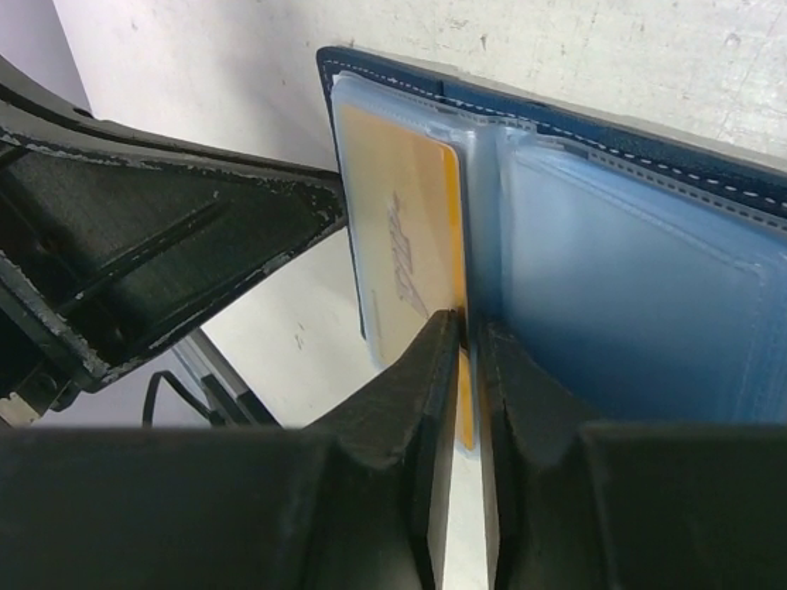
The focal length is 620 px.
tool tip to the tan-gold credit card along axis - 0.9 in
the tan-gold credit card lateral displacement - 0.6 in left
